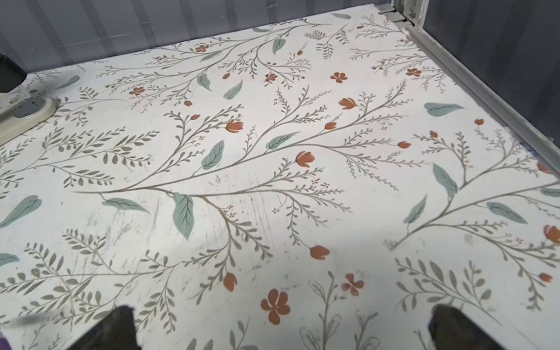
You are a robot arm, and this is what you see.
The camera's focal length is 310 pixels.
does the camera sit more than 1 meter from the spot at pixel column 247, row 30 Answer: No.
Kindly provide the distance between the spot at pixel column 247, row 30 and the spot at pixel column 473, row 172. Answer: 33 centimeters.
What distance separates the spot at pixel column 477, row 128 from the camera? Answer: 27 centimeters.
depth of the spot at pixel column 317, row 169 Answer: 26 centimeters.
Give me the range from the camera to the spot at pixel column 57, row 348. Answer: 19 centimeters.
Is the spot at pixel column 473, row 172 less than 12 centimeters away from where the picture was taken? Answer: No.
